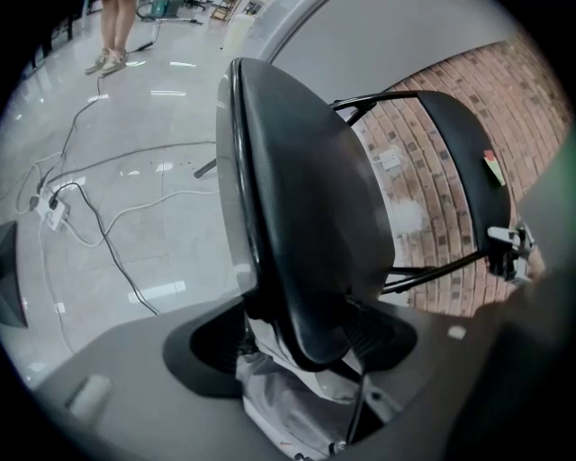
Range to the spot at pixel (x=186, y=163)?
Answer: Looks like 0.397 metres.
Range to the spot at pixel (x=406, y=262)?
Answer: Looks like 0.541 metres.
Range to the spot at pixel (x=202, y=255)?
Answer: Looks like 0.389 metres.
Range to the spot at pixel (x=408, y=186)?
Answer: Looks like 0.494 metres.
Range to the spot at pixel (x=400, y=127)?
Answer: Looks like 0.444 metres.
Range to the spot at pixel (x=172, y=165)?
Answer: Looks like 0.366 metres.
